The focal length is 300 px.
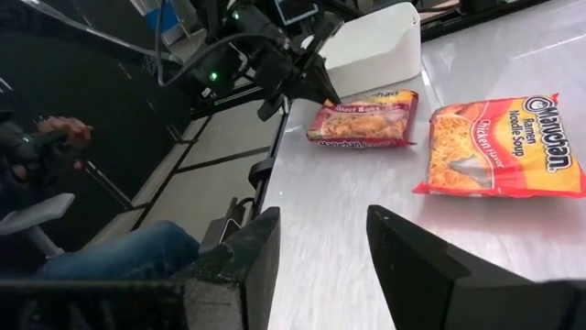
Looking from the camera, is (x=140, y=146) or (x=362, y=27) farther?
(x=140, y=146)

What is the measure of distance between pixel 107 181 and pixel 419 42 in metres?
2.273

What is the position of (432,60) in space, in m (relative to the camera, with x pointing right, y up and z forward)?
(0.228, 0.177, 0.486)

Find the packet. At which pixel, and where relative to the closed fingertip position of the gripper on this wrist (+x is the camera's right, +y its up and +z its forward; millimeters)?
(362,120), offset (73, 76, 256)

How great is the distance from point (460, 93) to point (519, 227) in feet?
0.717

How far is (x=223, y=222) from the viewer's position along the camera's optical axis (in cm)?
31.0

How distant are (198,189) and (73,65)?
1.248 meters

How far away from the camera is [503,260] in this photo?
8.68 inches

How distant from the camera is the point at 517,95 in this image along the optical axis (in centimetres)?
34.5

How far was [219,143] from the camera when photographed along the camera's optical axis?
2443 mm

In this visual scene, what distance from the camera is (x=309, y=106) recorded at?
0.528 metres

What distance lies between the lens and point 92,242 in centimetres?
193.8

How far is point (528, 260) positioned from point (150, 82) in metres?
2.996

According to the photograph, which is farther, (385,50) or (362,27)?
(362,27)

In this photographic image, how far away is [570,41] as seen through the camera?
0.381m

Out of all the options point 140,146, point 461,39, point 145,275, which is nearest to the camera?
point 461,39

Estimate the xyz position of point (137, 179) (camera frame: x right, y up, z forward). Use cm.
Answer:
(-124.6, -9.2, 235.1)

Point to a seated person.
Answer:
(102, 252)

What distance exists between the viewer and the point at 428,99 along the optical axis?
40.9cm
